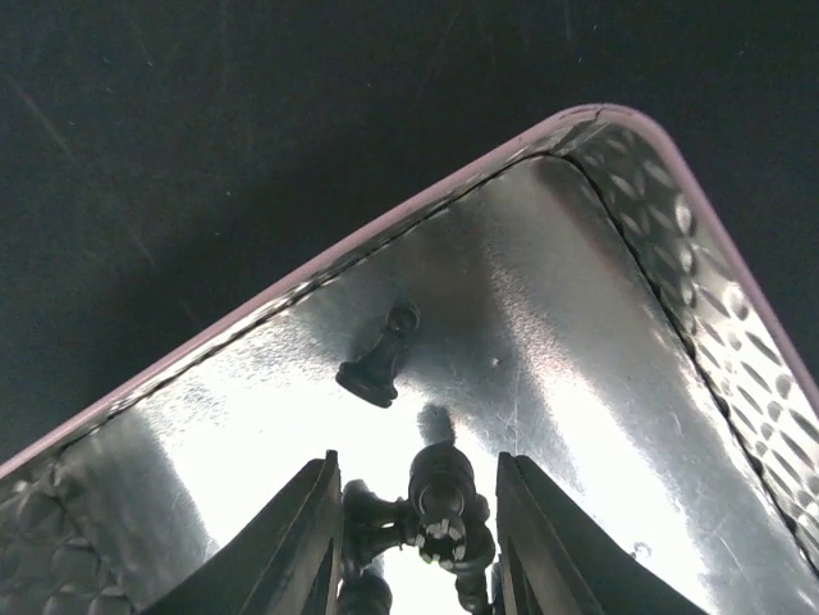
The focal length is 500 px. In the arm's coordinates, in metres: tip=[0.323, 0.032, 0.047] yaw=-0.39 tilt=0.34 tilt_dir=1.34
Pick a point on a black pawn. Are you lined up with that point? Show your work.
Black pawn: pixel (367, 377)
Going straight down, the gripper lands at: (425, 422)
Error right in the picture ≈ -0.013 m
Error up in the picture ≈ 0.015 m
Picture right, in the arm's axes = (cos(yaw), sin(yaw)) = (cos(-0.39), sin(-0.39)) = (0.925, -0.380)
Picture up, in the arm's axes = (-sin(yaw), cos(yaw)) = (0.380, 0.925)
Move = error right × picture right + error up × picture up = -0.013 × (0.925, -0.380) + 0.015 × (0.380, 0.925) = (-0.006, 0.019) m
Target = tip + move = (0.323, 0.032) + (-0.006, 0.019) = (0.317, 0.051) m
Length of the move = √((-0.006)² + 0.019²) = 0.01992 m
Lined up (within 0.02 m)? 0.01992 < 0.02, so yes
